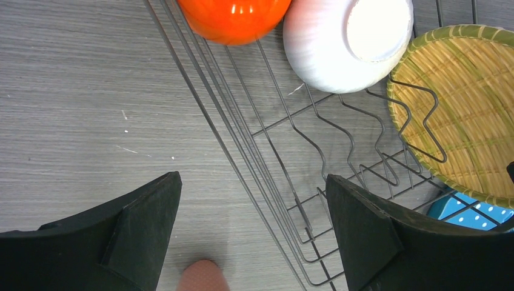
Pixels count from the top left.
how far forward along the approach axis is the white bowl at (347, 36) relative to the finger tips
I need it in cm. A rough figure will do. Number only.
11
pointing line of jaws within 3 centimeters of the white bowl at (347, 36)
No.
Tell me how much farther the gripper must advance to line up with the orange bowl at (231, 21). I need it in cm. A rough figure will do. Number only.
12
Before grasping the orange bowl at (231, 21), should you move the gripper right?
No.
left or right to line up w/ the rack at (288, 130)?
right
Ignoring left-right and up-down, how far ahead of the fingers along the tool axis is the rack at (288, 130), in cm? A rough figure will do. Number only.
13
